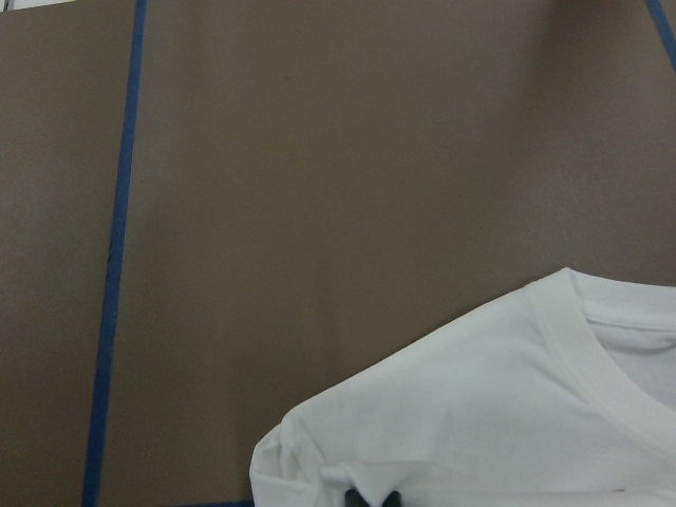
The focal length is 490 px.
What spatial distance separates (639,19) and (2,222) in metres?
0.483

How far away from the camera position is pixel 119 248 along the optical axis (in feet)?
1.082

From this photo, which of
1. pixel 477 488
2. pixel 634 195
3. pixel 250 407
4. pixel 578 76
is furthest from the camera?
pixel 578 76

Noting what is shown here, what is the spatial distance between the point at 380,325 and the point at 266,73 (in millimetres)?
213

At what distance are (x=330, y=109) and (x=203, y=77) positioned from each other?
0.105 metres

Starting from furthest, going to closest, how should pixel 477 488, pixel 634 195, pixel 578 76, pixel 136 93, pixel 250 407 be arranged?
pixel 136 93
pixel 578 76
pixel 634 195
pixel 250 407
pixel 477 488

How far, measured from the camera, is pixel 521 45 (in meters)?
0.359

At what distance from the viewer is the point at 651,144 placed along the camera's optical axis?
0.320 meters

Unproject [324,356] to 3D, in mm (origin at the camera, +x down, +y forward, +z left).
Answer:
(59, 290, 8)

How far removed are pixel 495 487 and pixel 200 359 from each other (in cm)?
17.9

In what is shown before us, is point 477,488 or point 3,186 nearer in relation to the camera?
point 477,488

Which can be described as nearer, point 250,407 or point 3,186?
point 250,407

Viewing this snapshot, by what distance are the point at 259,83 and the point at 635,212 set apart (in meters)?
0.273

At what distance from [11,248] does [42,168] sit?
0.064 meters

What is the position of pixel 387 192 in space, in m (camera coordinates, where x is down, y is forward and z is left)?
(-0.042, 0.326, -0.032)

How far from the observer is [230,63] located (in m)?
0.380

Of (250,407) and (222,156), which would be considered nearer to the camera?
(250,407)

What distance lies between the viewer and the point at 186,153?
353 millimetres

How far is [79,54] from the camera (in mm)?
400

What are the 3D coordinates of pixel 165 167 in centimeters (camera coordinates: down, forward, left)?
(-6.3, 35.1, 12.4)

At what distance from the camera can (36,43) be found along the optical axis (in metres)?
0.410

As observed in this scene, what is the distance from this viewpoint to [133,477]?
0.902 feet

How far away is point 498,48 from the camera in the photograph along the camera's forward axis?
1.184 ft
